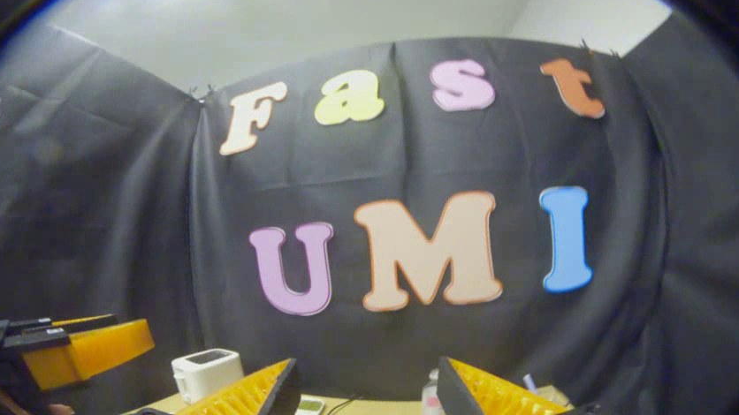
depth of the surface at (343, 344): 28.1in
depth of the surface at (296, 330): 29.6in
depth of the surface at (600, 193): 24.2in
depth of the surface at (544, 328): 23.3in
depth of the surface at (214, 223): 34.4in
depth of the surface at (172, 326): 27.0in
